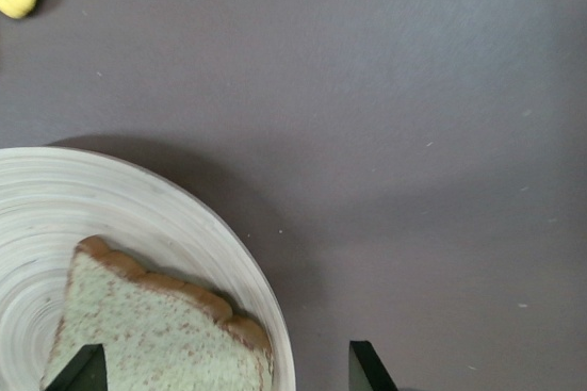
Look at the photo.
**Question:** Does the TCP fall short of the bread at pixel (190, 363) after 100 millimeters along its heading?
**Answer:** no

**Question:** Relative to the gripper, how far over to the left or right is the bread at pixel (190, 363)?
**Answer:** left: 2.7 centimeters

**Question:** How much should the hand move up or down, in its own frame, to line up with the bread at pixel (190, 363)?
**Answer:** down: 4.8 centimeters

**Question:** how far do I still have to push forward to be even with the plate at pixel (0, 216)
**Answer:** 8.5 centimeters

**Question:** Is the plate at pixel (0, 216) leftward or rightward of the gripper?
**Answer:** left

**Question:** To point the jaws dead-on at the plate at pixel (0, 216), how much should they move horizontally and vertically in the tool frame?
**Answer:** left: 14.0 centimeters, up: 4.0 centimeters

